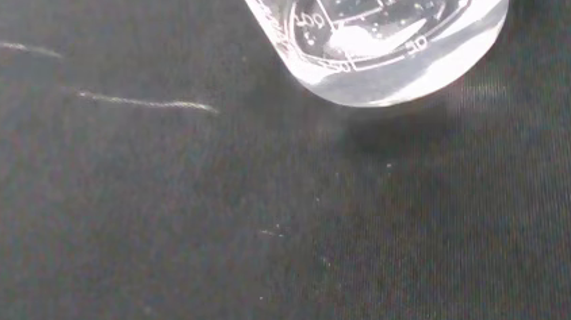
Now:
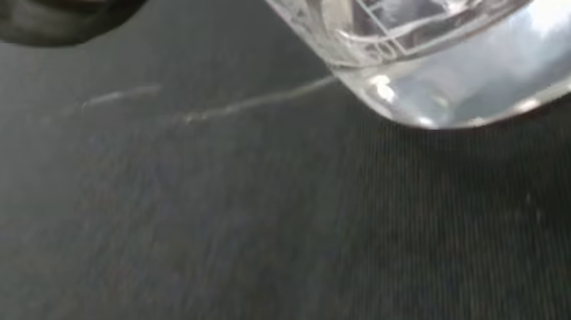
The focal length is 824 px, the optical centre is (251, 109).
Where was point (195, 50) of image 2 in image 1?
[92, 34]
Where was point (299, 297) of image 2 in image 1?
[145, 254]
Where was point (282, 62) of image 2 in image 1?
[157, 76]
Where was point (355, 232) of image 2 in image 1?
[185, 221]
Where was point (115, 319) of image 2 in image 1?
[16, 235]
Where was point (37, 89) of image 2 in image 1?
out of view
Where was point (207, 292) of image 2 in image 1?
[85, 234]
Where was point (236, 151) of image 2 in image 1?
[115, 136]
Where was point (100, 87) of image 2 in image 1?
[7, 32]
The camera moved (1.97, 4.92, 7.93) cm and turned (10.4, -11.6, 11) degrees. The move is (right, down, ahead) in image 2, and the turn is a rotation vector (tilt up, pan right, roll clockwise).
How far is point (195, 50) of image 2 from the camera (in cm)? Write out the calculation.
Same point in image 1: (92, 34)
Lens distortion: small
Corrected for the turn = (92, 34) rotated by (-10.4, 11.6, -11) degrees = (263, 199)
Shift in y = 199 - 50 = 149 px
Pixels from centre = 199 - 109 = 90 px
Depth = (focal length · move down - pixels from centre · move ahead) / shift = (824 · 4.92 - 90 · 7.93) / 149 = (4054.08 - 713.7) / 149 = 3340.38 / 149 = 22.4 cm
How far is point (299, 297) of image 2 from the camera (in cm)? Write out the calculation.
Same point in image 1: (145, 254)
Lens distortion: small
Corrected for the turn = (145, 254) rotated by (-10.4, 11.6, -11) degrees = (357, 417)
Shift in y = 417 - 297 = 120 px
Pixels from centre = 417 - 109 = 308 px
Depth = (focal length · move down - pixels from centre · move ahead) / shift = (824 · 4.92 - 308 · 7.93) / 120 = (4054.08 - 2442.44) / 120 = 1611.64 / 120 = 13.4 cm
